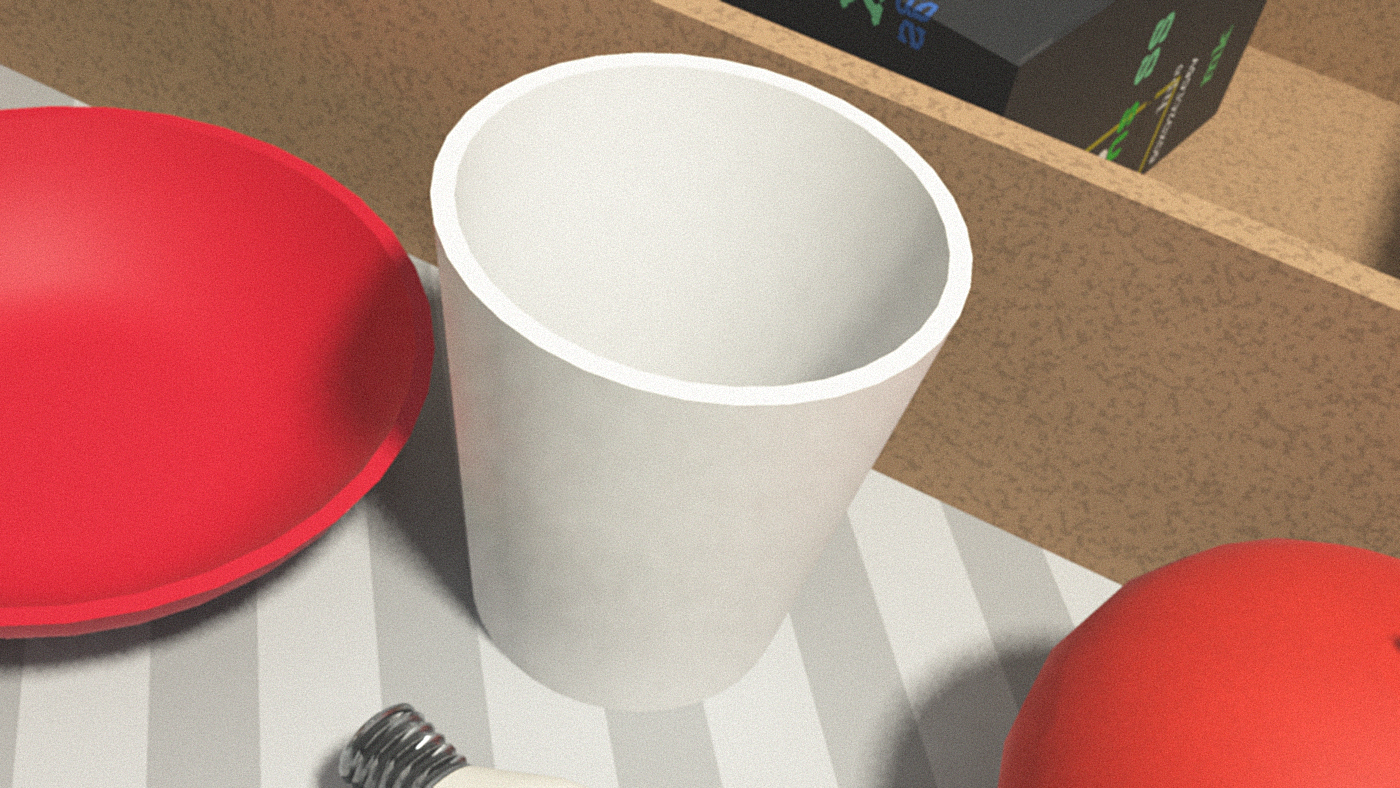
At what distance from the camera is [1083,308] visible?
0.277 meters

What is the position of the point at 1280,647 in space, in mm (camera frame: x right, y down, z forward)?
(69, 30, 207)

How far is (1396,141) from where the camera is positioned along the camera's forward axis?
0.423 m

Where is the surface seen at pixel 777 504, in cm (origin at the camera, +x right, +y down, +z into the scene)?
(1.0, 1.5, 23.1)

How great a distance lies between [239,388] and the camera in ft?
0.991

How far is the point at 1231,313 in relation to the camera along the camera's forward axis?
0.266m

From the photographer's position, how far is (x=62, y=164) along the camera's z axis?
0.309 m

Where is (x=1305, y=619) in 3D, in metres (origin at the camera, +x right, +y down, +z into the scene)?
(0.073, 0.027, 0.211)

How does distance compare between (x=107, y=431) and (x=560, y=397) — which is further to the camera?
(x=107, y=431)

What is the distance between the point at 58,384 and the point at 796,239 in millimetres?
128

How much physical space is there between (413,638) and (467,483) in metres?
0.034

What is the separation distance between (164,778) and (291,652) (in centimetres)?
2.8

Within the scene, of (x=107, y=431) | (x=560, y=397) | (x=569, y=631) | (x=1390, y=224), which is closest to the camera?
(x=560, y=397)

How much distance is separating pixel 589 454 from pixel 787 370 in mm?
66

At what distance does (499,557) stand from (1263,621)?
10.7 centimetres

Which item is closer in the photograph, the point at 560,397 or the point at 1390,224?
the point at 560,397

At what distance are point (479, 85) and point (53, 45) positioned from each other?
0.336 ft

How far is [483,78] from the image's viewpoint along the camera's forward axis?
1.000 feet

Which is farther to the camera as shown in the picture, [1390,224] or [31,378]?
[1390,224]

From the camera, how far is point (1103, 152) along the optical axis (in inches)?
14.05

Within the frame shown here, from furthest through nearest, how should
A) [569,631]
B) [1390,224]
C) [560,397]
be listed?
[1390,224], [569,631], [560,397]

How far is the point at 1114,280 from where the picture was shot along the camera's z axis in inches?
10.70

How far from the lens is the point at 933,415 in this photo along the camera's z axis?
30.5 centimetres
